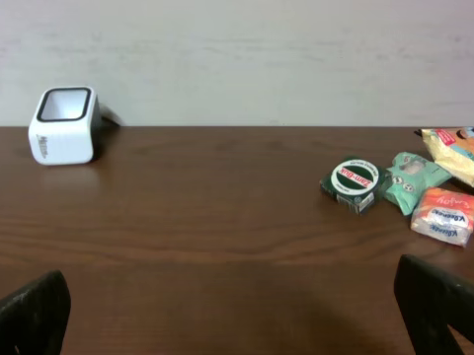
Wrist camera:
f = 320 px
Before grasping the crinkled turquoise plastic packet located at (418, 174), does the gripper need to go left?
no
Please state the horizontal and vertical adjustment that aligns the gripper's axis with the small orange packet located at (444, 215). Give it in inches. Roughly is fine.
right 9 in and down 4 in
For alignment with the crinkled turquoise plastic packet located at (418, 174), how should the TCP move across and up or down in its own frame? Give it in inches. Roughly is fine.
right 10 in and down 4 in
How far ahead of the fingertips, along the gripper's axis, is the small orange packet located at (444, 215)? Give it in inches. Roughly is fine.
approximately 9 in
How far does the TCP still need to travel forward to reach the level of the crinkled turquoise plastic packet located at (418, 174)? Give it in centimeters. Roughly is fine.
approximately 31 cm
